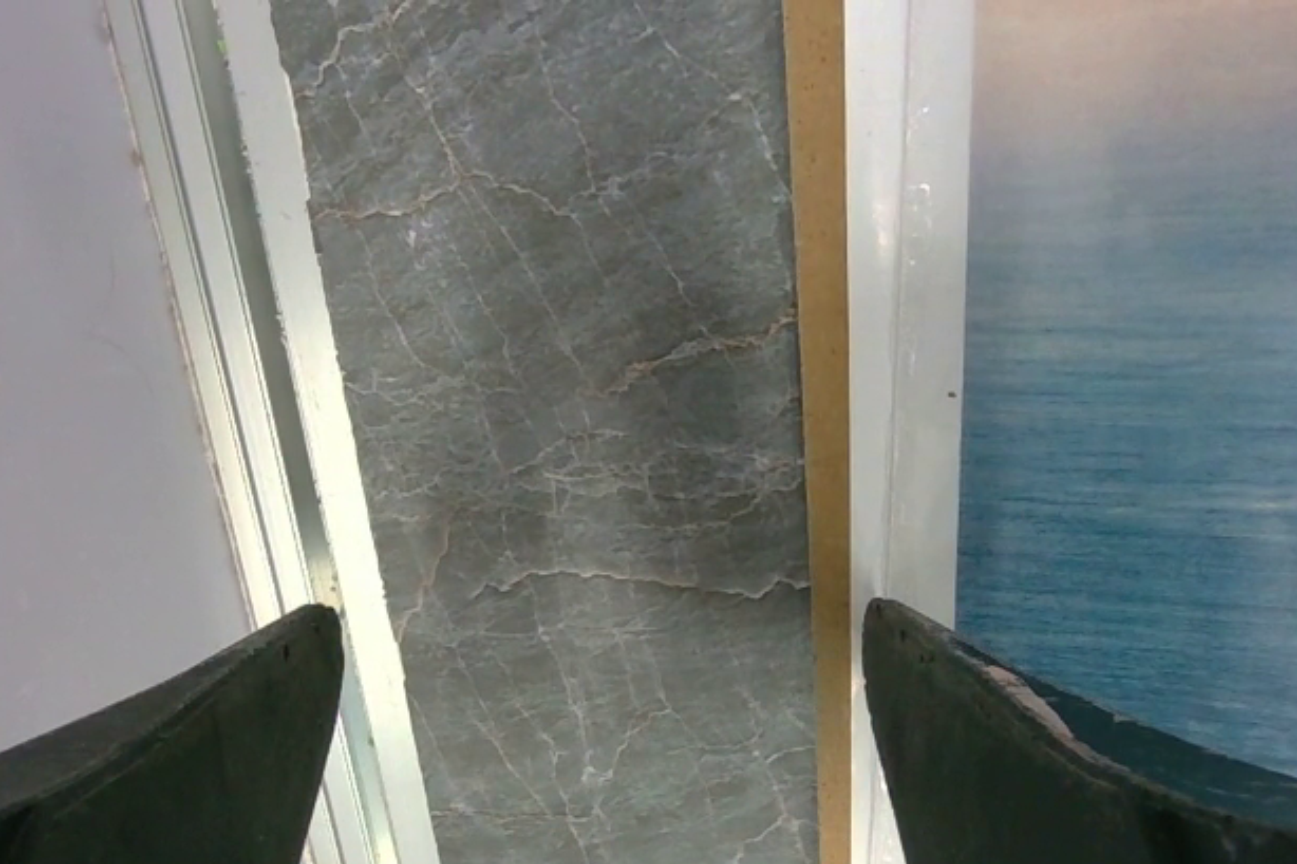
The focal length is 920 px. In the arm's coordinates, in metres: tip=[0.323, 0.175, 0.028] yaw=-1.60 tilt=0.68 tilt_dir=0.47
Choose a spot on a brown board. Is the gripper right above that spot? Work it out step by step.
Brown board: at (818, 423)
Where the gripper would land: (640, 582)
Error right in the picture ≈ 0.030 m
Error up in the picture ≈ 0.032 m
Picture right, in the arm's axes = (cos(yaw), sin(yaw)) = (cos(-1.60), sin(-1.60)) = (-0.029, -1.000)
Picture up, in the arm's axes = (-sin(yaw), cos(yaw)) = (1.000, -0.029)
Move = error right × picture right + error up × picture up = 0.030 × (-0.029, -1.000) + 0.032 × (1.000, -0.029) = (0.031, -0.031) m
Goal = tip + move = (0.323, 0.175) + (0.031, -0.031) = (0.354, 0.144) m
Distance to move = √(0.031² + (-0.031)²) = 0.044 m
Lined up (within 0.02 m)? 0.044 ≥ 0.02, so no
